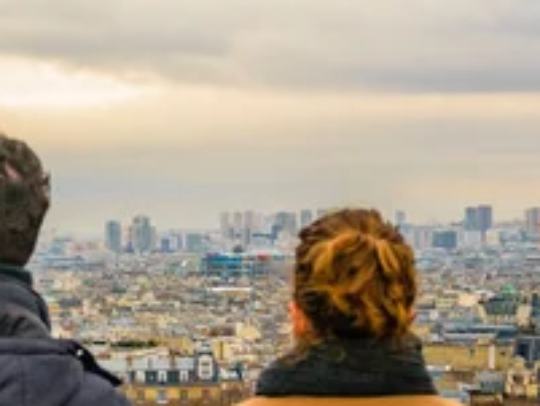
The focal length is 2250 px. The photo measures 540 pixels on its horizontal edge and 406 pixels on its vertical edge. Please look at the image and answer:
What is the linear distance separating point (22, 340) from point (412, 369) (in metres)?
0.96

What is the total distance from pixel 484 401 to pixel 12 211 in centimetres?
6660

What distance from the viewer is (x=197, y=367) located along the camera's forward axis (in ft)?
236

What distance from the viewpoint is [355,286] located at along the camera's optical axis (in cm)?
519

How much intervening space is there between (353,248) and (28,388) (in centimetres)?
83

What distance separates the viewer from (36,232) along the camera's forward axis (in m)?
5.28

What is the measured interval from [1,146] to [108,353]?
2937 inches

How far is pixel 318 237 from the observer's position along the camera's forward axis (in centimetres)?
525

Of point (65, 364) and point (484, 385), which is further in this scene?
point (484, 385)

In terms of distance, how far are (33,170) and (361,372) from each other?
2.97ft

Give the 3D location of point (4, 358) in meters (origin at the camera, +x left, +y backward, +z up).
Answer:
(0.58, -4.89, -0.34)

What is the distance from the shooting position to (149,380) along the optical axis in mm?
69711

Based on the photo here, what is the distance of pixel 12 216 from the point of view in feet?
16.8

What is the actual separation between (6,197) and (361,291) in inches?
33.2

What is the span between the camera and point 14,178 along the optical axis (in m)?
5.11

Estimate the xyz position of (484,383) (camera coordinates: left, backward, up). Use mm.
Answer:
(-7127, -74978, -5974)

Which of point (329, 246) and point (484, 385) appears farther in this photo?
point (484, 385)

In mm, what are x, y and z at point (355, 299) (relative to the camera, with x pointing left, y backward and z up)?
(-199, -5215, -224)

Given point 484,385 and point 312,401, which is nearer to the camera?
point 312,401

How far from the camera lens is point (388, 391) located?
5332 mm

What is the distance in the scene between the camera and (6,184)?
5104 millimetres
